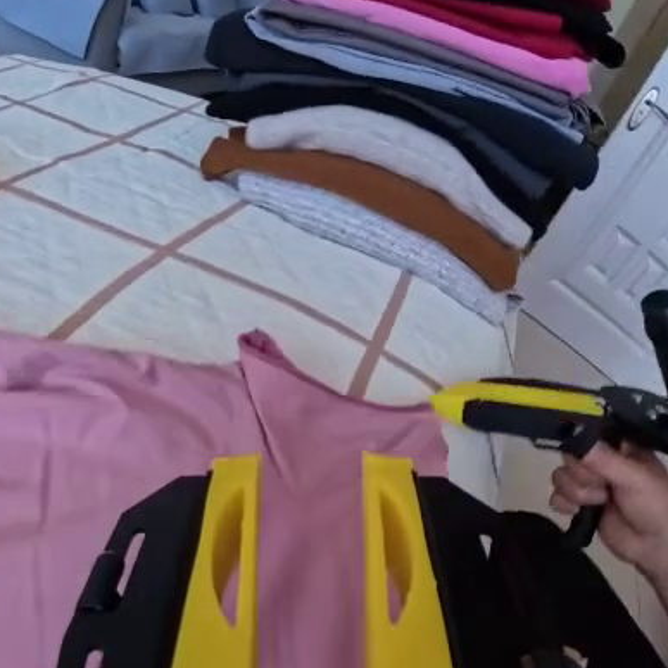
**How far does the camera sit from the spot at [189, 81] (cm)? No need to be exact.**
198cm.

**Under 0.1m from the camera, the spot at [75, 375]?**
No.

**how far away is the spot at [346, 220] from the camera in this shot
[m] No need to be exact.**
0.53m.

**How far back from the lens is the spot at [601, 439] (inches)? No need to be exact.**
11in.

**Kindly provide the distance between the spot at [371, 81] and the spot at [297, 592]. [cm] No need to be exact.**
43cm.

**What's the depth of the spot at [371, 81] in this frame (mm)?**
433mm.

